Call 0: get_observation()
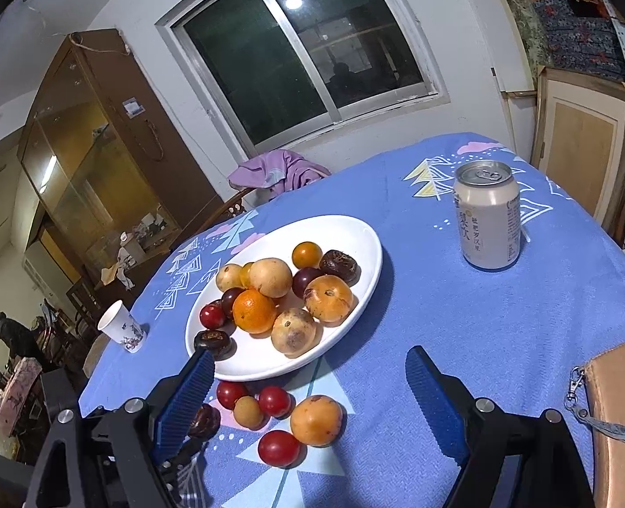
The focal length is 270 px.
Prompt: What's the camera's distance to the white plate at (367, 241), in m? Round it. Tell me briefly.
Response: Depth: 0.30 m.

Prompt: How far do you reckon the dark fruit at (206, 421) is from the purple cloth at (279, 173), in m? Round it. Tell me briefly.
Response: About 1.03 m, straight-line.

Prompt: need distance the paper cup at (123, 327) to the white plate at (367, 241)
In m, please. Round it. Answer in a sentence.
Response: It's about 0.43 m.

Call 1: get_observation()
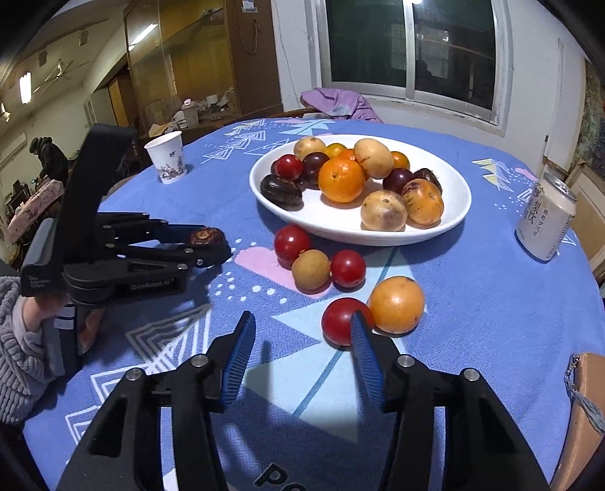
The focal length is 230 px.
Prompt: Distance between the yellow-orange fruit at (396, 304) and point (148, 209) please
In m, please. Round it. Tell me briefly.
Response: Looks like 0.36 m.

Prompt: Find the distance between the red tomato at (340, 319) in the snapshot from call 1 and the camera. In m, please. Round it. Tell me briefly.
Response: 0.13 m.

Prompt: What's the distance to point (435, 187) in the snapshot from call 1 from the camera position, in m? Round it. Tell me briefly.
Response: Roughly 0.19 m.

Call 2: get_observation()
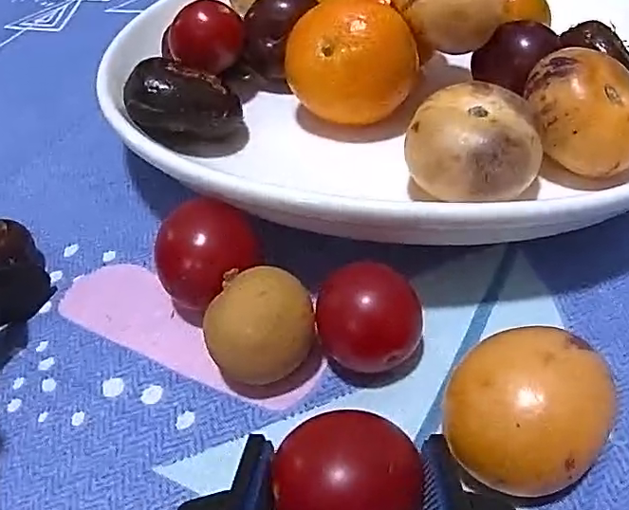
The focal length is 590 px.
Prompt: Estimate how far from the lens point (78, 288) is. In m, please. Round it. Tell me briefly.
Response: Roughly 0.18 m.

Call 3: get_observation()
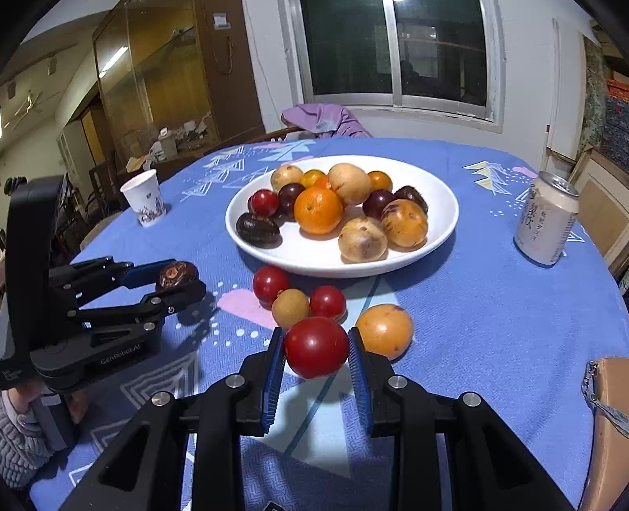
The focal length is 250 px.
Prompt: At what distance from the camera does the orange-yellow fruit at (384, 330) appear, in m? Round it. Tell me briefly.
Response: Roughly 0.14 m.

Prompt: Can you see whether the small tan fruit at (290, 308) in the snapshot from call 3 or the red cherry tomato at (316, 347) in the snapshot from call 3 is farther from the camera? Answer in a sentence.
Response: It would be the small tan fruit.

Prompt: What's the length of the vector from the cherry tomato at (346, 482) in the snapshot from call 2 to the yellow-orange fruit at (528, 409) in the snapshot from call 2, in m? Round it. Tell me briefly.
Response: ~0.04 m

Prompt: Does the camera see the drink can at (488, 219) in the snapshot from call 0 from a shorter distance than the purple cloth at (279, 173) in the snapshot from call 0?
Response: yes

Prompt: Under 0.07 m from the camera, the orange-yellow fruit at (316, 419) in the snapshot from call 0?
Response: no

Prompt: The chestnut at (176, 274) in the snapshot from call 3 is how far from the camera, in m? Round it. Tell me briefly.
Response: Somewhere near 0.18 m.

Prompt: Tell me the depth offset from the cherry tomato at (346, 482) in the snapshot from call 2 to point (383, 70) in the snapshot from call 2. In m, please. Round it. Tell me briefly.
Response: Something like 0.09 m.

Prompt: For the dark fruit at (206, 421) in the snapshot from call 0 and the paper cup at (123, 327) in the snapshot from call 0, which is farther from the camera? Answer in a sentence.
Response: The paper cup is more distant.

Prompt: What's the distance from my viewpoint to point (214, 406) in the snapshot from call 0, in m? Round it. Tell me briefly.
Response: Somewhere near 0.24 m.

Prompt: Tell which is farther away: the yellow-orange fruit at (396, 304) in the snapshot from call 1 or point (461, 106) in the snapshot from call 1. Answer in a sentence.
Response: Point (461, 106) in the snapshot from call 1 lies farther out.

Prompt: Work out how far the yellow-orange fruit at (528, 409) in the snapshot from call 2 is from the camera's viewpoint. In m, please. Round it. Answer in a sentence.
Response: It's about 0.11 m away.

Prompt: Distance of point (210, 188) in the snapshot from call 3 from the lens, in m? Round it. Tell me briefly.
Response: Looks like 0.44 m.

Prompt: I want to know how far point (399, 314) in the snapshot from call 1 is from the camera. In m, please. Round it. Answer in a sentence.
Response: It's 0.13 m away.

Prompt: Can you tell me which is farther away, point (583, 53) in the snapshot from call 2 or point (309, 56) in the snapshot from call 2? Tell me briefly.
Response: Probably point (309, 56) in the snapshot from call 2.

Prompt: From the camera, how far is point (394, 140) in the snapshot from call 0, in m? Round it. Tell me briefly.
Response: Approximately 1.22 m.

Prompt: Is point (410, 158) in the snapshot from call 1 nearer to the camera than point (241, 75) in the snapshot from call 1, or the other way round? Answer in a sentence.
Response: The closer one is point (410, 158) in the snapshot from call 1.

